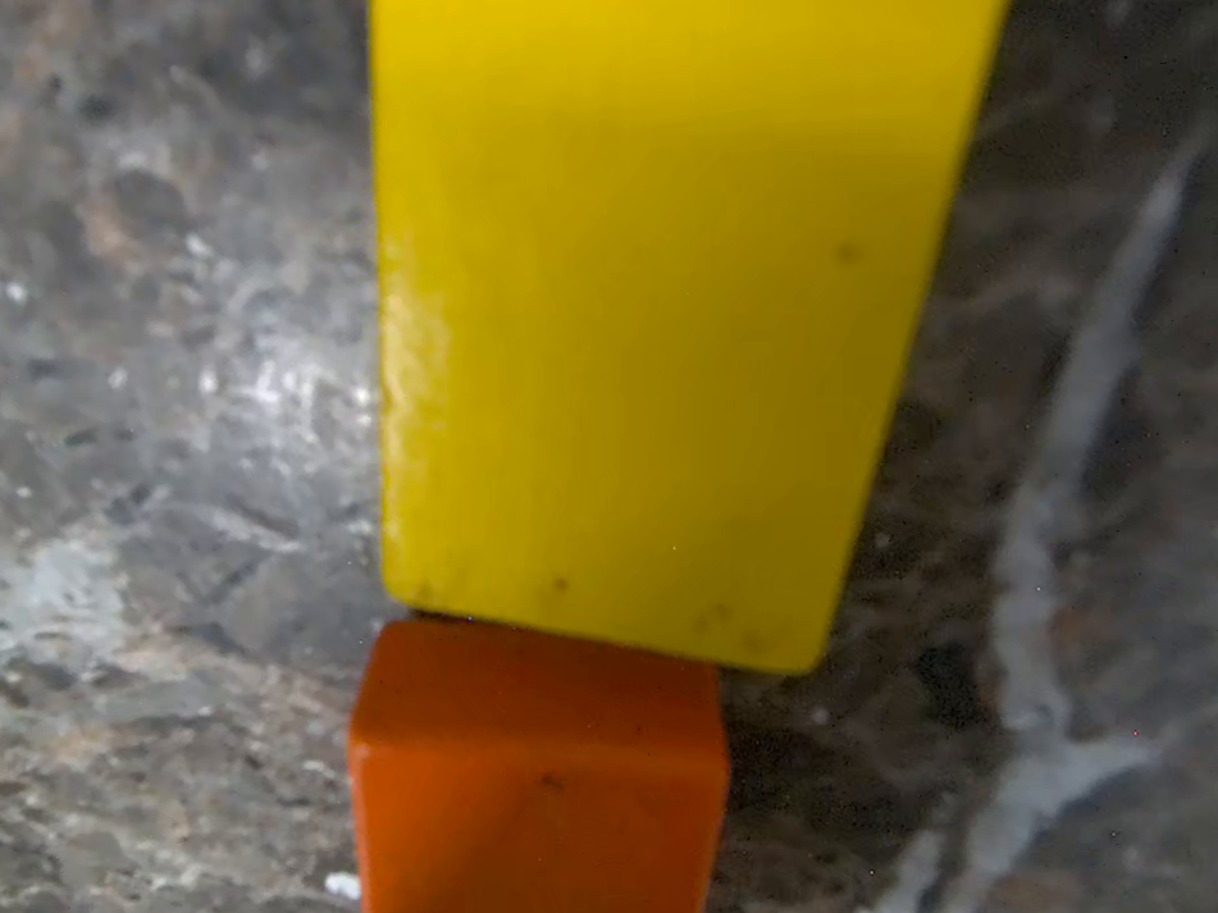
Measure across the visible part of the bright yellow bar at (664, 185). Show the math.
Real size ≈ 2.9 cm
Opposite edges: (377, 185), (952, 185)
Apparent size = 952 − 377 = 575 px
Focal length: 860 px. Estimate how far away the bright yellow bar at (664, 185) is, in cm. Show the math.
Depth = focal length × real size ÷ apparent size = 860 × 2.9 ÷ 575 = 4.3 cm
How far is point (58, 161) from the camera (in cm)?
6.6
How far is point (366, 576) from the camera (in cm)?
7.8
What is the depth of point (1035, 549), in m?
0.06
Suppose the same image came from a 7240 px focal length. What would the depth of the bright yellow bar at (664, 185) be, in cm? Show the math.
Depth = focal length × real size ÷ apparent size = 7240 × 2.9 ÷ 575 = 36.5 cm
